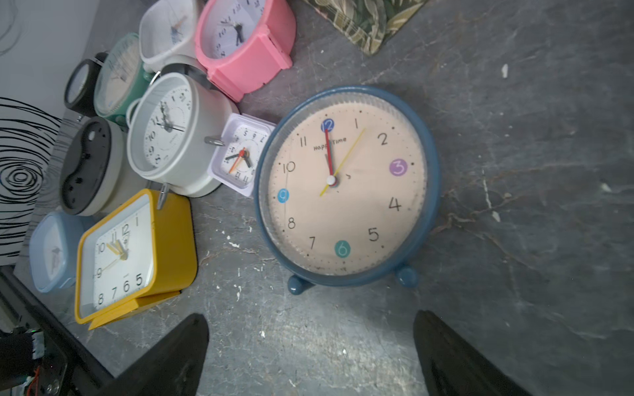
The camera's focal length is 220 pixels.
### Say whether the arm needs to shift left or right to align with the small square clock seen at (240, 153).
left

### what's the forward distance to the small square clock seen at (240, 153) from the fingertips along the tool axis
roughly 12.5cm

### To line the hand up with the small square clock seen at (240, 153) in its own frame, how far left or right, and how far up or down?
left: 6.2cm, up: 3.3cm

